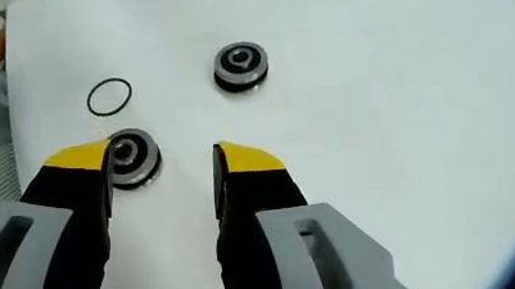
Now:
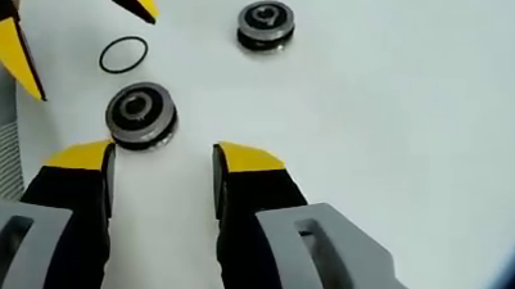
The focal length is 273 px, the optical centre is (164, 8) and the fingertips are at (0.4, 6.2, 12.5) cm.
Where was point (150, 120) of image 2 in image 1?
[138, 164]
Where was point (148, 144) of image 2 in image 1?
[137, 184]
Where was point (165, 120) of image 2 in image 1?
[150, 163]
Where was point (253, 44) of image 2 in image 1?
[231, 86]
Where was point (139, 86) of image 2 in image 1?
[125, 133]
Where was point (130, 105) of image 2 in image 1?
[118, 152]
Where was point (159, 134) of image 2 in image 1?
[147, 175]
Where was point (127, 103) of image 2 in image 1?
[115, 149]
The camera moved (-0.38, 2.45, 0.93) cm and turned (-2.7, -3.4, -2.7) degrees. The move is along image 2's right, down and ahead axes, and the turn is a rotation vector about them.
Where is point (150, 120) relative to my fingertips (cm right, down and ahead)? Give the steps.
Match in image 1: (138, 164)
Lens distortion: too large to triangulate
Depth by eye ≈ 13.9 cm
Right of the camera ≈ -0.7 cm
Down from the camera ≈ 6.0 cm
From the fingertips = (right, down, depth) - fingertips = (-0.7, 6.0, 13.9) - (0.4, 6.2, 12.5) = (-1.1, -0.2, 1.4) cm
Between the fingers? maybe
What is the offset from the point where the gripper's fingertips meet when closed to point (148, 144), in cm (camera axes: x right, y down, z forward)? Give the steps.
Match in image 1: (137, 184)
Lens distortion: too large to triangulate
Depth by eye ≈ 13.6 cm
Right of the camera ≈ -0.9 cm
Down from the camera ≈ 7.4 cm
From the fingertips = (right, down, depth) - fingertips = (-0.9, 7.4, 13.6) - (0.4, 6.2, 12.5) = (-1.3, 1.2, 1.1) cm
Between the fingers? maybe
